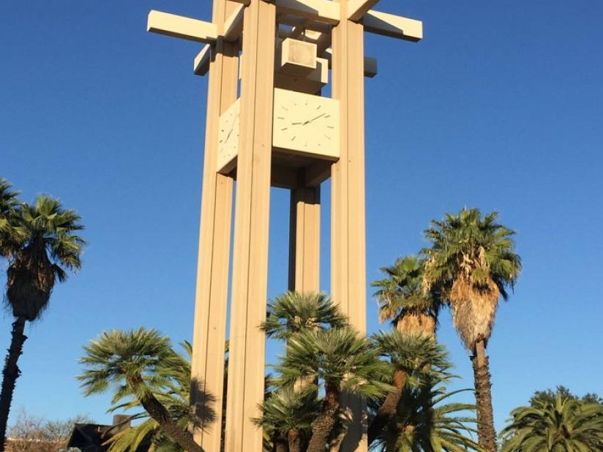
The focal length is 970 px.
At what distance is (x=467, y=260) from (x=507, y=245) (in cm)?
186

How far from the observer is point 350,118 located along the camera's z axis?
27114 millimetres

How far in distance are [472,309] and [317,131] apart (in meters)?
13.3

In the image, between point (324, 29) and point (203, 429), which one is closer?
point (203, 429)

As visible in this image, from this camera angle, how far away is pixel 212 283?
26729 millimetres

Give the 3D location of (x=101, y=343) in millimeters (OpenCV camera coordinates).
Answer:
(-4531, 2659, 21883)

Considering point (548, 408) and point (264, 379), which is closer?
point (264, 379)

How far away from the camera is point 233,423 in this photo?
2350 centimetres

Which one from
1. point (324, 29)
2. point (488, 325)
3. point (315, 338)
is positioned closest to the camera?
point (315, 338)

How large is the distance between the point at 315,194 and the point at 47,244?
43.5 ft

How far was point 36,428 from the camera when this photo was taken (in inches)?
2894

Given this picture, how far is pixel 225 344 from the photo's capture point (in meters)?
27.0

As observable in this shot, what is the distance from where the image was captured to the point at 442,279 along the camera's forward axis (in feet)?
127

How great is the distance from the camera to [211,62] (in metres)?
29.7

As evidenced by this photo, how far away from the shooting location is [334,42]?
28182 mm

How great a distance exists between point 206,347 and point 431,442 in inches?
385

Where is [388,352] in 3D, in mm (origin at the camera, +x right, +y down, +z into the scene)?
(2063, 2995, 22848)

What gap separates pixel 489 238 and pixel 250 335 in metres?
17.1

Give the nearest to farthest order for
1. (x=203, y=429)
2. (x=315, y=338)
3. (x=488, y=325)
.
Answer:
(x=315, y=338)
(x=203, y=429)
(x=488, y=325)

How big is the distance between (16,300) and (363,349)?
18.7 m

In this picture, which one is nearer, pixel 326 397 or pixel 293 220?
pixel 326 397

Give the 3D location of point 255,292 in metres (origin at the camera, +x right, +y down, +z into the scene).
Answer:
(-1.17, 1.68, 24.32)

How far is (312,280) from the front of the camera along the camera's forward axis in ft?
91.3
